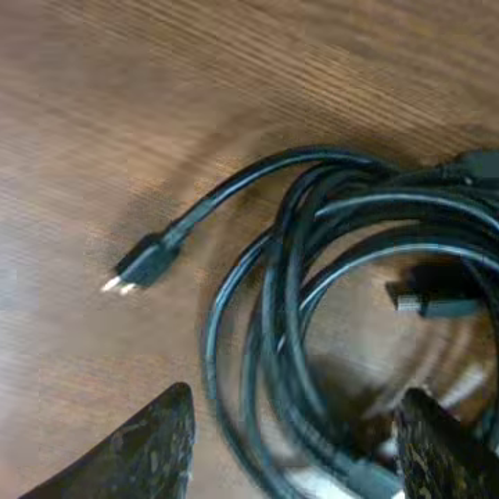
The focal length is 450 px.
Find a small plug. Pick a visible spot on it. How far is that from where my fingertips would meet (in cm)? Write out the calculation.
Where the fingertips would meet: pixel (301, 410), depth ≈ 9.5 cm
Small plug: pixel (149, 258), depth ≈ 15.8 cm
Ahead = object depth - fingertip depth = 15.8 - 9.5 = 6.3 cm
Right of the fingertips ≈ -5.4 cm
Down from the fingertips ≈ -3.1 cm
Distance = √(ahead² + right² + down²) = √(6.3² + (-5.4)² + (-3.1)²) = 8.9 cm
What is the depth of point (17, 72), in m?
0.156
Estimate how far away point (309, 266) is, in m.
0.163
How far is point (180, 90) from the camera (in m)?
0.163
